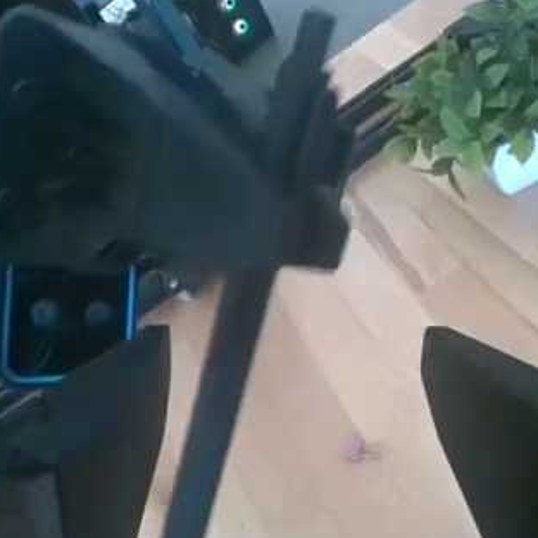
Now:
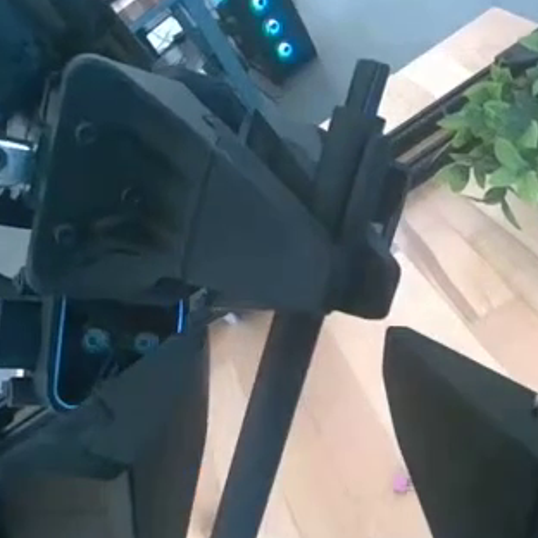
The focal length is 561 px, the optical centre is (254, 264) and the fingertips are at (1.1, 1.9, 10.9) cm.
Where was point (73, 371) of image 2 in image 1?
[22, 343]
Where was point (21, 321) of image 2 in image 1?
out of view
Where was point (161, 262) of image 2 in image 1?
[111, 224]
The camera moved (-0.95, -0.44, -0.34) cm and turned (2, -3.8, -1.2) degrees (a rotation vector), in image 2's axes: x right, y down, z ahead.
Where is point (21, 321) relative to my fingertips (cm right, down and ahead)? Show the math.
In image 1: out of view, so can't triangulate
Estimated depth ≈ 17.5 cm
Right of the camera = (x - centre x) × depth / focal length = (21 - 254) × 17.5 / 561 = -7.3 cm
Down from the camera = (y - centre y) × depth / focal length = (321 - 264) × 17.5 / 561 = 1.8 cm
From the fingertips = (right, down, depth) - fingertips = (-7.3, 1.8, 17.5) - (1.1, 1.9, 10.9) = (-8.4, -0.1, 6.6) cm
Is that point where the fingertips would close? no
